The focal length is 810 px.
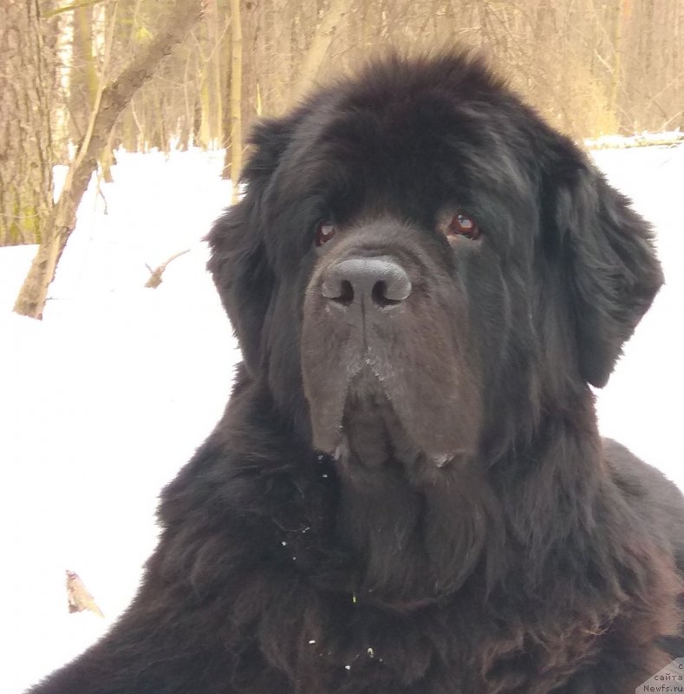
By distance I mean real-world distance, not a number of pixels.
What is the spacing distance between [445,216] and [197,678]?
4.58 feet

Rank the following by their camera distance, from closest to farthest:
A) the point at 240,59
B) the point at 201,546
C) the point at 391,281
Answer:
the point at 391,281
the point at 201,546
the point at 240,59

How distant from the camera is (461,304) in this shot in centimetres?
214

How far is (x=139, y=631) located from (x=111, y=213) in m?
10.9

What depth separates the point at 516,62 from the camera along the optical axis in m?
7.90

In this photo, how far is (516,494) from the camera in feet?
7.47

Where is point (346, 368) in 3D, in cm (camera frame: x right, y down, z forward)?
(1, 5, 199)

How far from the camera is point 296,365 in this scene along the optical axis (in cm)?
234

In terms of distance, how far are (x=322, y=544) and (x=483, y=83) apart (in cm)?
140

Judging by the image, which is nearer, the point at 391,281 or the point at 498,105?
the point at 391,281

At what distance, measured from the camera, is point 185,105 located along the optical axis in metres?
30.0

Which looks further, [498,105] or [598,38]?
[598,38]

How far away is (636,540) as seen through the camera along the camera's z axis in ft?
7.82

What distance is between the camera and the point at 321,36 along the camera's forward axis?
7.74 m

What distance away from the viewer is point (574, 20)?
32.1 feet

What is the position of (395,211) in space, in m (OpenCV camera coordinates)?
(0.15, -0.37, 2.23)

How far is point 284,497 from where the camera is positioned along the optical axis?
2.29 m

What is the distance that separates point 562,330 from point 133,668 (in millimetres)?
1510

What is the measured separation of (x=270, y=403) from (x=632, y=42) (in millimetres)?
18575

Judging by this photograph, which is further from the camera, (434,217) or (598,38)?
(598,38)

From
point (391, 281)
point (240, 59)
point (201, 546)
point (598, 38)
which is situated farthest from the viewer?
point (598, 38)

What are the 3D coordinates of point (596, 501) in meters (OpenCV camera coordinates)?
(0.73, 0.45, 2.35)

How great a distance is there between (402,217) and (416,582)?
1.00m
